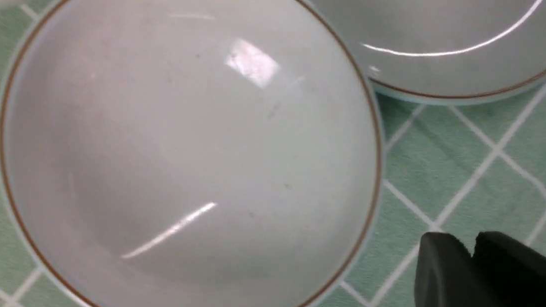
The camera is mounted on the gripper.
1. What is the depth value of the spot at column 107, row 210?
Around 7.4 inches.
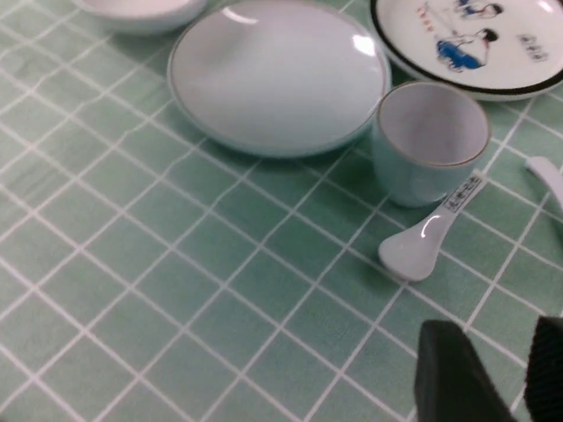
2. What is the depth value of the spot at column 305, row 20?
Around 19.1 inches.
